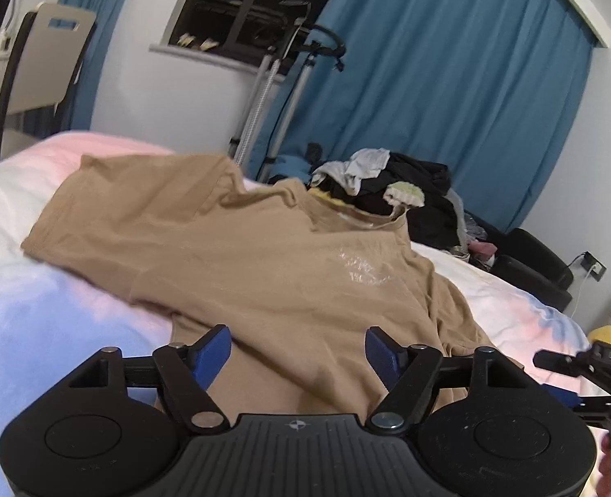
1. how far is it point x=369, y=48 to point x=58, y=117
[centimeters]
about 135.0 centimeters
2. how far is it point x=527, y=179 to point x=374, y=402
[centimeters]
about 201.9 centimeters
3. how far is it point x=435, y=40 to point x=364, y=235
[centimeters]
about 138.1 centimeters
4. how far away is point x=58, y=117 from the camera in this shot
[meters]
about 0.768 meters
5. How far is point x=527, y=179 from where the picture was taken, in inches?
about 61.2 inches
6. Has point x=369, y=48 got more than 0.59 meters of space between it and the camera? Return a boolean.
true
